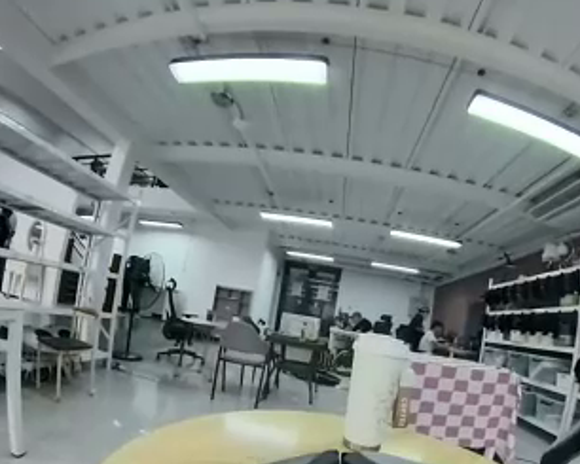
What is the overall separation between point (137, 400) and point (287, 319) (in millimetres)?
1708

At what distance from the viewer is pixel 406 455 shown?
0.34 m

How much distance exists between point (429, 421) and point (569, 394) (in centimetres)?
198.8

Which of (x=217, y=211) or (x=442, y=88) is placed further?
(x=217, y=211)

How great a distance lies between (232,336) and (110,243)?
2018 mm

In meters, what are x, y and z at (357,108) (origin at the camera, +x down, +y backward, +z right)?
(-1.204, -2.739, 0.607)

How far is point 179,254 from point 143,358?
2135 mm

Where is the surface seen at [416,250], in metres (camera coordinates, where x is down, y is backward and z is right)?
(0.259, -4.702, 2.173)

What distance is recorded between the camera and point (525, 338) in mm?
2582

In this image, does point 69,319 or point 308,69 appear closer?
point 308,69

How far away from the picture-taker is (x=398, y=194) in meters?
4.07

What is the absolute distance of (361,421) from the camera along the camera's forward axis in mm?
366

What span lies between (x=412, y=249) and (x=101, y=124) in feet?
15.71

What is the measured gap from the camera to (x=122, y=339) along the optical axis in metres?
3.59

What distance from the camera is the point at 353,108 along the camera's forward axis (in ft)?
9.07

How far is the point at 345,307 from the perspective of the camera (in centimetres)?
475.8

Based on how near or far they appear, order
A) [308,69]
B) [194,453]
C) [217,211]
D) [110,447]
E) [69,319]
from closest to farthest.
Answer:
1. [194,453]
2. [110,447]
3. [308,69]
4. [69,319]
5. [217,211]

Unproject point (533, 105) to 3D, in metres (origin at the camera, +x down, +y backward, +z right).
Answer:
(-1.197, -1.894, 1.911)

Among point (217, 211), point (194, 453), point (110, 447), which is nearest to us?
point (194, 453)

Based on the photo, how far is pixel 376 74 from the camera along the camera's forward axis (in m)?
2.29

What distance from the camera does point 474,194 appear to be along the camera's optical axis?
128.95 inches

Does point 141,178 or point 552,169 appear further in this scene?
point 141,178

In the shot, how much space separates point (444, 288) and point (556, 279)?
7.791 feet
